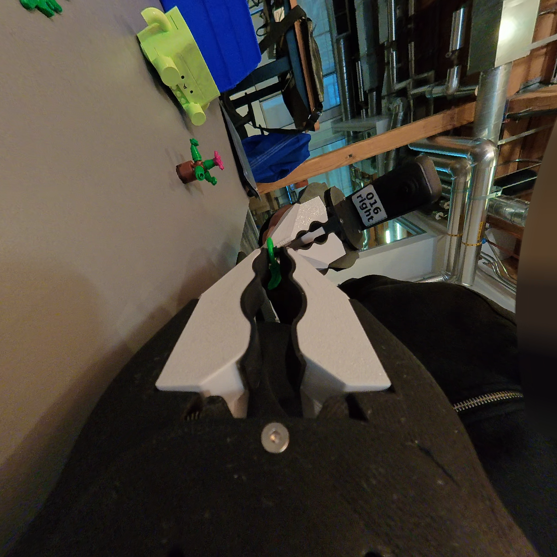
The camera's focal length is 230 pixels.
Input: Is the spot at (450, 242) nearer to the point the photo was taken from than the spot at (378, 318)?
1) Yes
2) No
Output: 2)
Input: What distance is the spot at (500, 324) from the camera at?
1) 6 cm
2) 12 cm
3) 26 cm
Output: 3)
Input: Could you tell me how far apart the spot at (450, 231) and the spot at (479, 100) really are?
1) 124 cm
2) 249 cm
Output: 1)
Input: How far does the spot at (376, 27) sit from the spot at (378, 318)?
1) 571 cm
2) 384 cm
Output: 1)
Input: In the actual world, the spot at (450, 242) is how far from the spot at (452, 460)?
1) 342 cm
2) 726 cm
3) 1542 cm
4) 161 cm
Output: 1)
